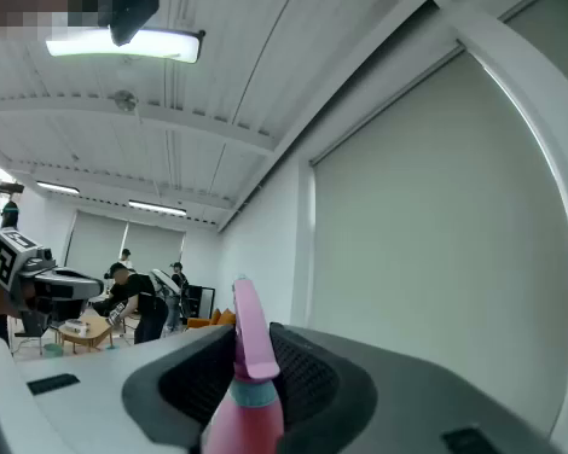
[request] How far does the camera sit from pixel (x=288, y=126) in feet?
[reply] 5.6
[request] Along the viewing direction, how far away is pixel (x=365, y=221) in feet?
[reply] 3.8
[request] Quick one: pixel (x=128, y=215) or pixel (x=330, y=151), which is farther out from the camera?
[reply] pixel (x=128, y=215)
[request] So is pixel (x=209, y=237) further from the camera than 20 feet, would you say? Reply YES or NO.
[reply] NO.
